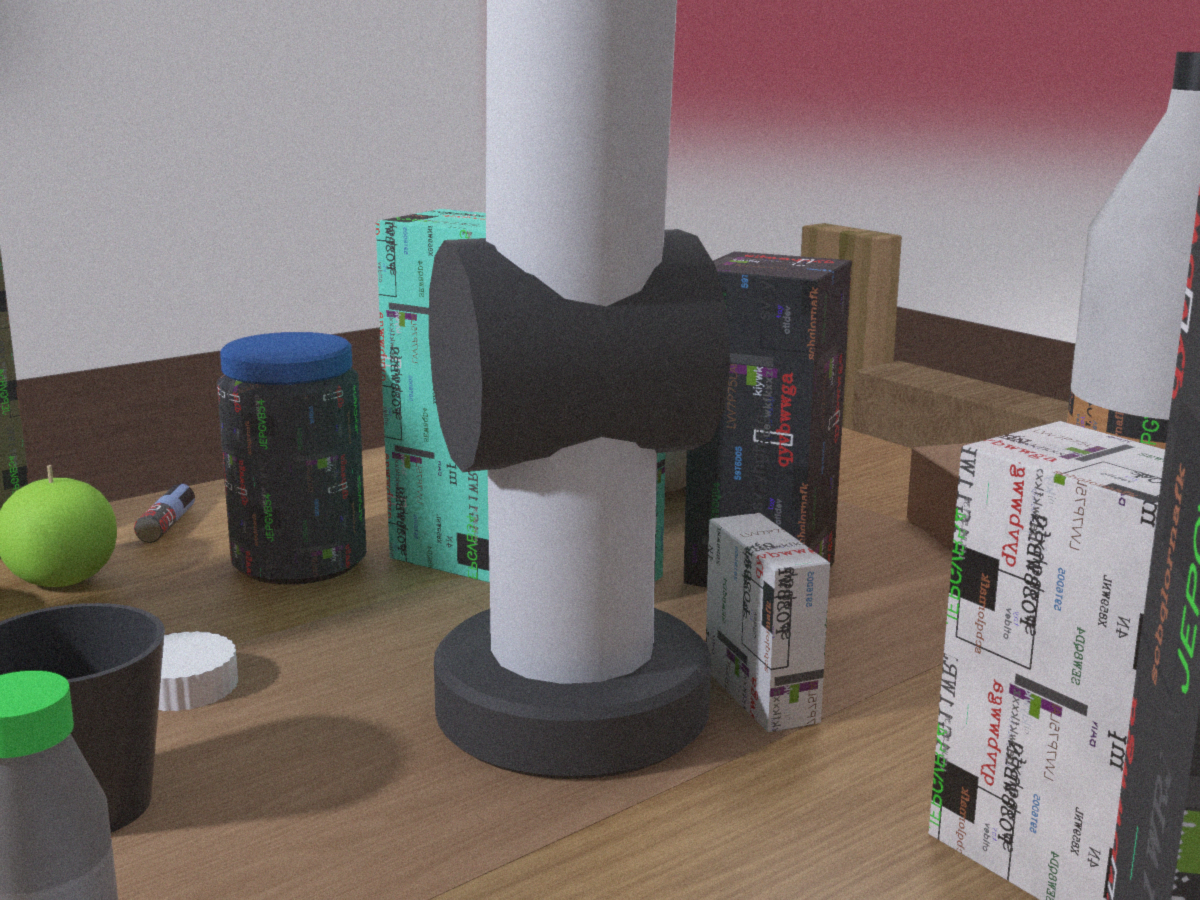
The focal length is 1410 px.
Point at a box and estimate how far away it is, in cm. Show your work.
Position in the image: (767, 620)
Endpoints: (763, 727), (770, 521)
Size in the image = sqrt((770 - 763)**2 + (727 - 521)**2) = 206 px
True size ~ 10.0 cm
Depth = focal length * true size / size in the image = 1410 * 10.0 / 206 = 68.4 cm
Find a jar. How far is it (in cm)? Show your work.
Position in the image: (292, 456)
Endpoints: (285, 332), (297, 583)
Size in the image = sqrt((297 - 285)**2 + (583 - 332)**2) = 251 px
True size ~ 15.0 cm
Depth = focal length * true size / size in the image = 1410 * 15.0 / 251 = 84.3 cm
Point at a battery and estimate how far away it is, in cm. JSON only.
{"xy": [164, 513], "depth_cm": 91.1}
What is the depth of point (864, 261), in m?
3.969
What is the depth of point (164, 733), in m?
0.666
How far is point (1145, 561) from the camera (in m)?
0.480
